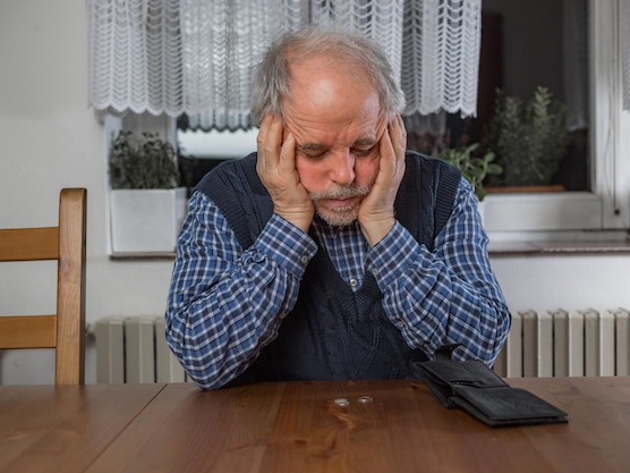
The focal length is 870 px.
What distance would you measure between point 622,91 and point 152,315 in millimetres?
1531

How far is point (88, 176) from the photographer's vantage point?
2563 millimetres

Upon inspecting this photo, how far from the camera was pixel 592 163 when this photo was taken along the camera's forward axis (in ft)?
9.19

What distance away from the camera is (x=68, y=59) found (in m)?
2.53

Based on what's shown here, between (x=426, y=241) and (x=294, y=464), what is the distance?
0.76 m

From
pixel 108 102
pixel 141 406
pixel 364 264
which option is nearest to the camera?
pixel 141 406

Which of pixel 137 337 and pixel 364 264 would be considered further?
pixel 137 337

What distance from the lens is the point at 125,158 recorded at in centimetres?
258

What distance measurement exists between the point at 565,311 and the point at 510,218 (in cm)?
39

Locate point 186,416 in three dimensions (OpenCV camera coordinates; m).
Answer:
(-0.17, 0.23, 1.13)

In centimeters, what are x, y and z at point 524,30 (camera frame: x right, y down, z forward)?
(66, -65, 278)

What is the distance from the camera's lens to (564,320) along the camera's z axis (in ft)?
8.15

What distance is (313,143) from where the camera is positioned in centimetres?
145

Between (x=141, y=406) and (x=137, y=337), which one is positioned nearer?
(x=141, y=406)

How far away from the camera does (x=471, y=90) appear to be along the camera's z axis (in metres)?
2.50

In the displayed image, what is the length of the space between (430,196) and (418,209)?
3 cm

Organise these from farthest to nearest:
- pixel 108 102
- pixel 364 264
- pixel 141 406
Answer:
pixel 108 102 > pixel 364 264 > pixel 141 406

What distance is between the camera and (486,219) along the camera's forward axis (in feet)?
9.10

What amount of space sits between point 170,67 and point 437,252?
1.22 meters

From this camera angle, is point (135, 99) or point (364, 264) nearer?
point (364, 264)

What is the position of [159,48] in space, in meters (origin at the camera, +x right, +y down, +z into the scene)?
(-0.45, -0.54, 2.49)

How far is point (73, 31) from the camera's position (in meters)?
2.52

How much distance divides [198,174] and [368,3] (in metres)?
0.78
